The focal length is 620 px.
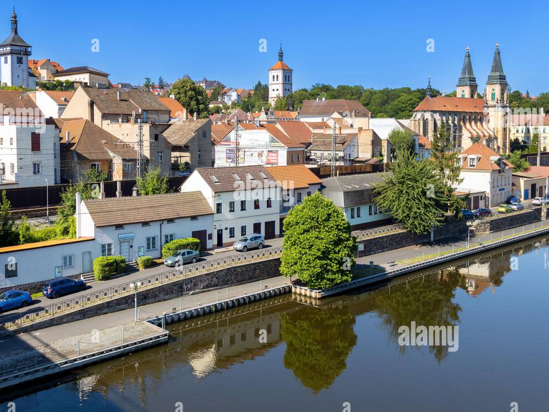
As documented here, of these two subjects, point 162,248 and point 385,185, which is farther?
point 385,185

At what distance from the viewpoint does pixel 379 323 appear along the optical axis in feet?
110

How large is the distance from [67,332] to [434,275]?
85.8ft

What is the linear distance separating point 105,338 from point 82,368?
89.0 inches

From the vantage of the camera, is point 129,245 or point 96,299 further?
point 129,245

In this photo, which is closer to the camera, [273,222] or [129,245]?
[129,245]

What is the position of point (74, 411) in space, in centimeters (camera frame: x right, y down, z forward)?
(-718, 734, 2211)

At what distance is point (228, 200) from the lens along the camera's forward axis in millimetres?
41872

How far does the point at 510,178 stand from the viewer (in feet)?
228

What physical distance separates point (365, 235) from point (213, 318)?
56.7ft

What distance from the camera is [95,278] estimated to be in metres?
33.7

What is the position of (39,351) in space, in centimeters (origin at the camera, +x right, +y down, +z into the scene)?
(-965, 599, 2542)

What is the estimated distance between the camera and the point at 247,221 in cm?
4340

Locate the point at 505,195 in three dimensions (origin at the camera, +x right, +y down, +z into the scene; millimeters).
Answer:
(25169, -1147, 68483)

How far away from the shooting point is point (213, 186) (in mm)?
41154

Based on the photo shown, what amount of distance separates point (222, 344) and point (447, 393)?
1080 centimetres

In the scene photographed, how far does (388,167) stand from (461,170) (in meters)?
9.35

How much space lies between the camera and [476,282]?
42.8 meters

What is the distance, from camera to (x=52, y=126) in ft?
155

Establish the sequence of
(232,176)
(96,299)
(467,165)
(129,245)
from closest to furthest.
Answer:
(96,299)
(129,245)
(232,176)
(467,165)

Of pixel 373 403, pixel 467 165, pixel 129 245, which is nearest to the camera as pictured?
pixel 373 403

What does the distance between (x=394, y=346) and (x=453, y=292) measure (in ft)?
37.0

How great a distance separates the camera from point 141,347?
27.7 meters
